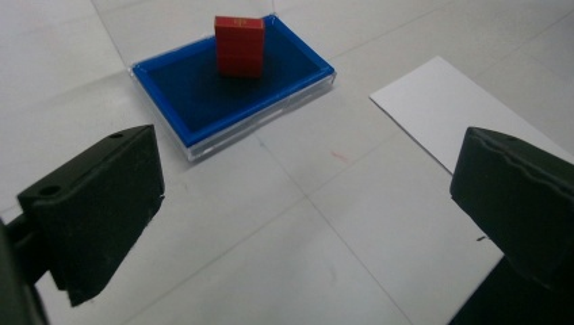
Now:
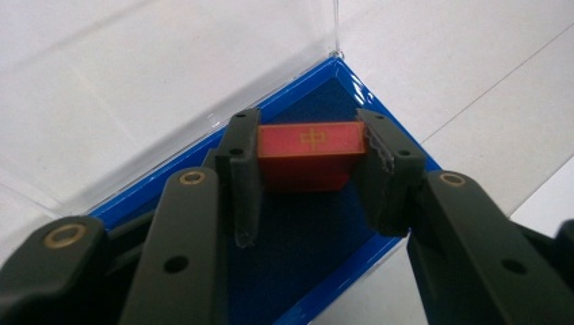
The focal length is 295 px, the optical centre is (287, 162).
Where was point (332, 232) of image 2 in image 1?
[265, 82]
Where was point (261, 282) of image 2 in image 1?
[226, 98]
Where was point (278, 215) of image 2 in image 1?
[237, 75]
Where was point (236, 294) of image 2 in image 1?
[212, 102]
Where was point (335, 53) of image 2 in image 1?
[272, 14]
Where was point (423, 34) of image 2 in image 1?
[327, 18]
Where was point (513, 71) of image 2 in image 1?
[378, 37]
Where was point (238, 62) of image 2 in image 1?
hidden
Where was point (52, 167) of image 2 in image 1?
[111, 58]
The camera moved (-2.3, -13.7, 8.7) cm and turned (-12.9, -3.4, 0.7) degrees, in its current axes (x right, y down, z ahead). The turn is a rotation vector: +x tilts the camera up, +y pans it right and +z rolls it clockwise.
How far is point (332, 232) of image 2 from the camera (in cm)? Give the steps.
Match in image 1: (265, 82)
Lens distortion: small
With the camera's turn undone = (265, 82) rotated by (12.9, 3.4, -0.7) degrees = (280, 5)
Shift in y = 5 - 232 = -227 px
Pixels from centre = 5 - 162 = -157 px
Depth = (focal length * move down - pixels from centre * move ahead) / shift = (295 * (-13.7) - (-157) * 8.7) / (-227) = (-4041.5 - (-1365.9)) / (-227) = -2675.6 / (-227) = 11.8 cm
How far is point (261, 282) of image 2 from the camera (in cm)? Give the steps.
Match in image 1: (226, 98)
Lens distortion: small
With the camera's turn undone = (226, 98) rotated by (12.9, 3.4, -0.7) degrees = (239, 25)
Shift in y = 25 - 282 = -257 px
Pixels from centre = 25 - 162 = -137 px
Depth = (focal length * move down - pixels from centre * move ahead) / shift = (295 * (-13.7) - (-137) * 8.7) / (-257) = (-4041.5 - (-1191.9)) / (-257) = -2849.6 / (-257) = 11.1 cm
